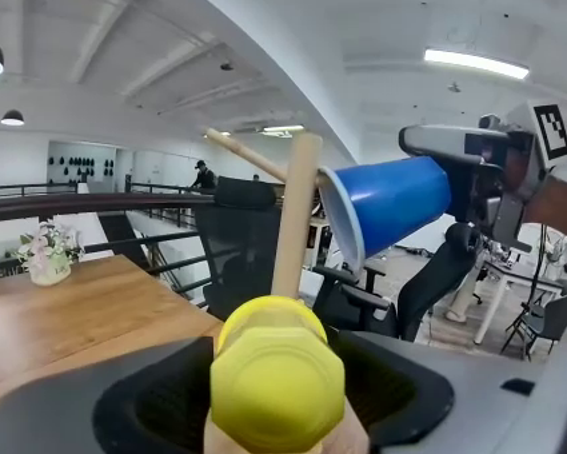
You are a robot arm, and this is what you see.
Measure how much further back pixel [243, 212] is relative to pixel [131, 339]. -> 2.3 feet
Find which of pixel [328, 48] and the mug tree seen at [294, 210] lies farther from the camera. -> Pixel [328, 48]
How far away does pixel [427, 297] sit from the point where this was shot? -> 2.9 feet
Which one is closer to the lens, pixel [183, 68] or pixel [440, 229], in this image? -> Pixel [183, 68]
Need depth of pixel [362, 66] from the camera. -> 9.0 feet
I need the actual distance from the mug tree seen at [294, 210] to pixel [328, 48], not the on-screen one. -> 10.8 feet
